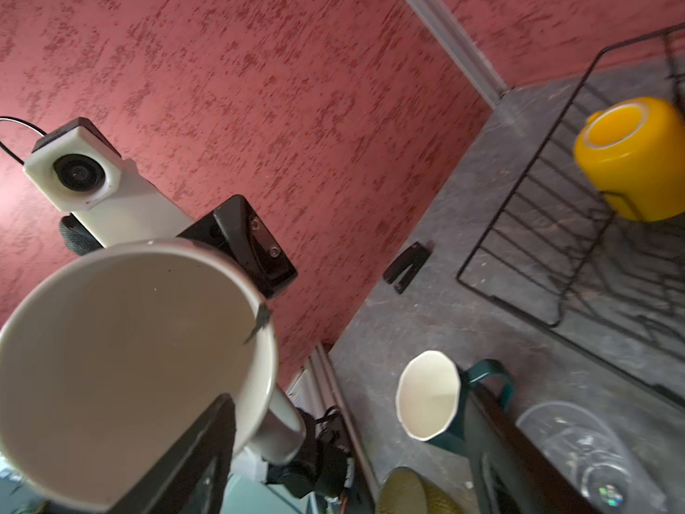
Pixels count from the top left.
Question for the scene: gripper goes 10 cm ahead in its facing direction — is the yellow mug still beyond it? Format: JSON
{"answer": true}
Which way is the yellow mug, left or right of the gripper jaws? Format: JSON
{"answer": "right"}
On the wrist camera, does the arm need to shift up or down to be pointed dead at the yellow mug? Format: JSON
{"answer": "up"}
